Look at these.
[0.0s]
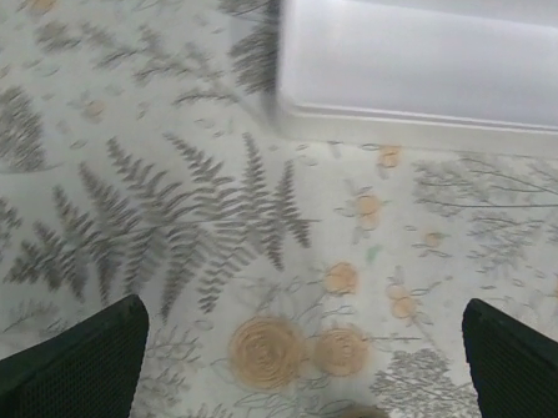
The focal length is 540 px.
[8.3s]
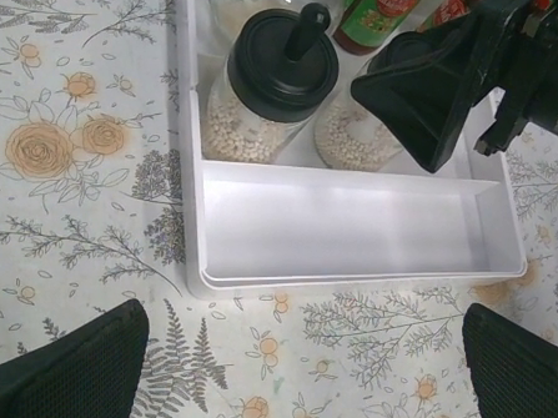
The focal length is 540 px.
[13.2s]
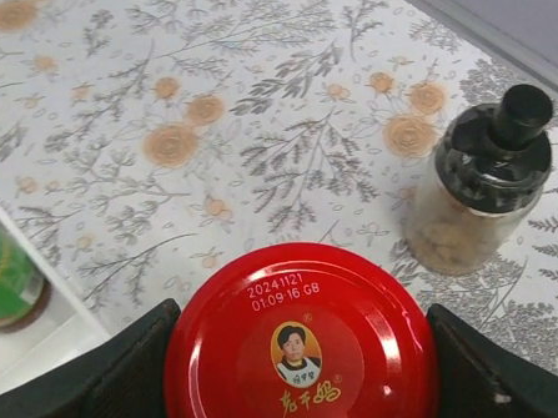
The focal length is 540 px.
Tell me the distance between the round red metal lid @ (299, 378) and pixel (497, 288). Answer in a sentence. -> Pixel (497, 288) lies at a distance from the round red metal lid @ (299, 378) of about 27cm.
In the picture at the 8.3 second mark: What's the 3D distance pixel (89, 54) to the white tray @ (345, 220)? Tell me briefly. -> From pixel (89, 54) to the white tray @ (345, 220) it is 22cm.
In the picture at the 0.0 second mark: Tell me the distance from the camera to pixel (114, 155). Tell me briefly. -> The camera is separated from pixel (114, 155) by 29cm.
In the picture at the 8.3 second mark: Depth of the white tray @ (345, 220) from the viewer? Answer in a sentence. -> Looking through the camera, the white tray @ (345, 220) is about 42cm away.
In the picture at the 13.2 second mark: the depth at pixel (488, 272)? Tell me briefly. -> The scene depth at pixel (488, 272) is 36cm.
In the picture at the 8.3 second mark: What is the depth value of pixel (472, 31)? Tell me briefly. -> The camera is separated from pixel (472, 31) by 25cm.
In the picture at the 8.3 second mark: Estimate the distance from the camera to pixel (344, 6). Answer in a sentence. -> The distance between the camera and pixel (344, 6) comes out to 44cm.
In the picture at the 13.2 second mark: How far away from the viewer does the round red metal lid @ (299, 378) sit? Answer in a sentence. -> The round red metal lid @ (299, 378) lies at roughly 12cm from the camera.
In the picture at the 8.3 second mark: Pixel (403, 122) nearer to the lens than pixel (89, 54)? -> yes
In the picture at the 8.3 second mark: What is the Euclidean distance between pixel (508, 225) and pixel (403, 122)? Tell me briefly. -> Measured point to point, pixel (508, 225) and pixel (403, 122) are 18cm apart.
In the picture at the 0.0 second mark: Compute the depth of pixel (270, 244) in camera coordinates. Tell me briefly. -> The estimated depth of pixel (270, 244) from the camera is 29cm.
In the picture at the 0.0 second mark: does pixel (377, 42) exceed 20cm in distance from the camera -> yes
